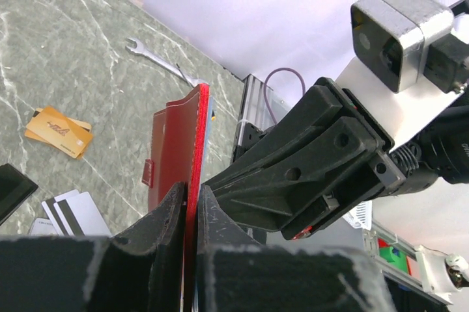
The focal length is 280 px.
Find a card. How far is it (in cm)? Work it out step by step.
Position in the image: (77, 209)
Edges: (66, 228), (98, 211)
Span in the image = √((98 - 66)² + (228 - 211)²) = 36 px
Real span ≈ 5.1 cm
Depth = focal length × real span / span in the image = 280 × 5.1 / 36 = 39.7 cm
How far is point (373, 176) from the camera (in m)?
0.17
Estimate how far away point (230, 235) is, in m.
0.08
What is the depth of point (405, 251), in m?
0.92
